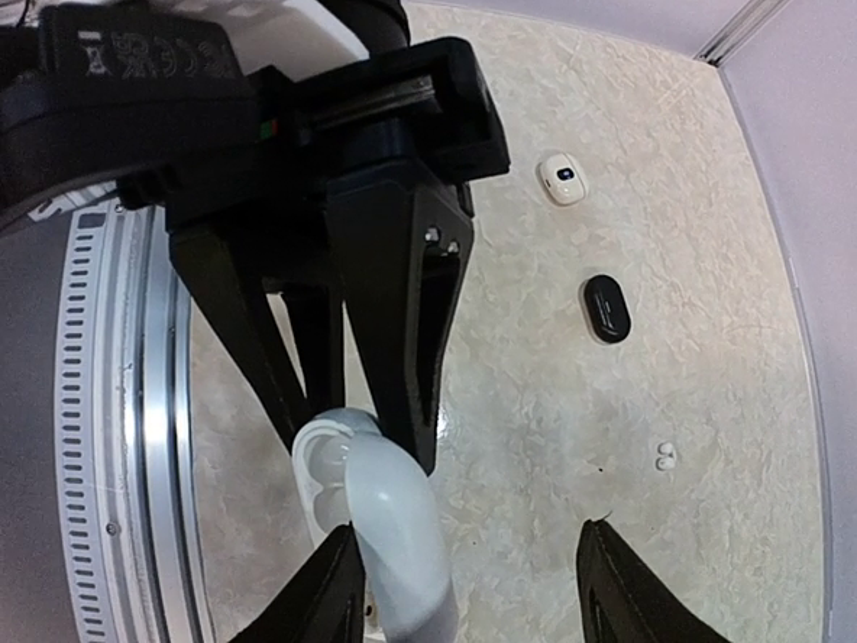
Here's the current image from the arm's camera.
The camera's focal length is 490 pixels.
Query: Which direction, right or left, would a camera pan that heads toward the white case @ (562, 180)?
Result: Right
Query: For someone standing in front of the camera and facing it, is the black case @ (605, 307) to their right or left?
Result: Left
